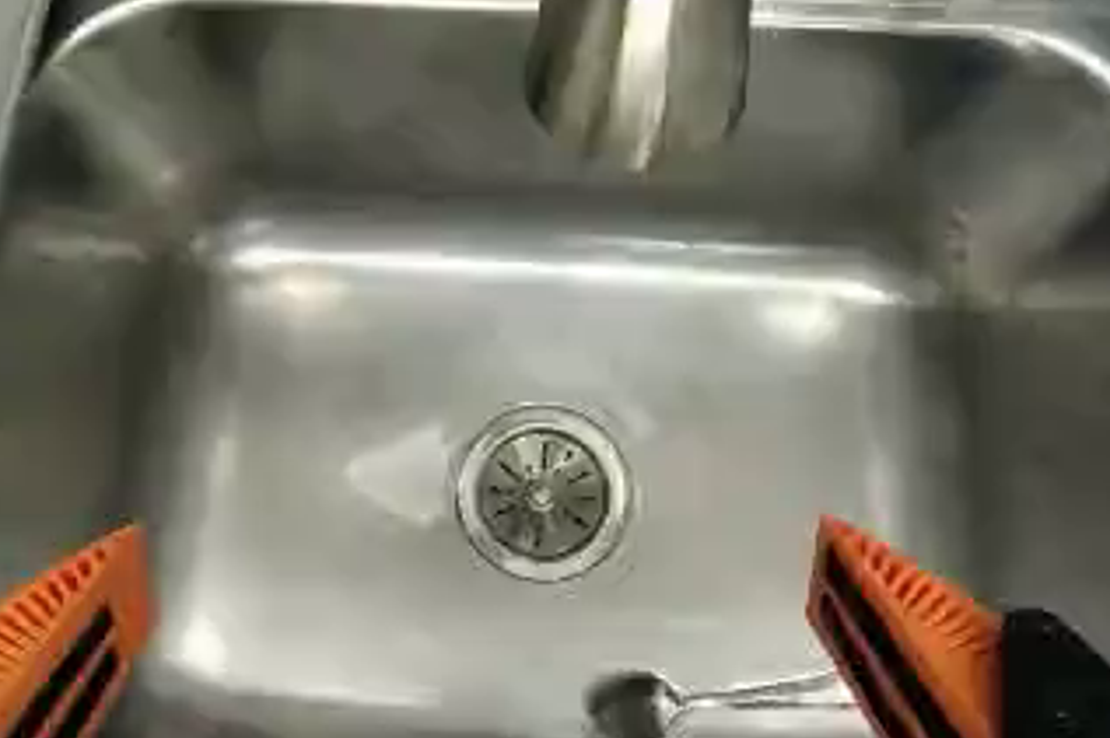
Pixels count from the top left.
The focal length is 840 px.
Q1. Looking at the drain @ (537, 477), how wide is it (millimetres)? Roughly is fine.
A1. approx. 111 millimetres

Q2. Identify whichever of the drain @ (537, 477) and the faucet @ (639, 57) lies farther from the camera.
A2. the drain

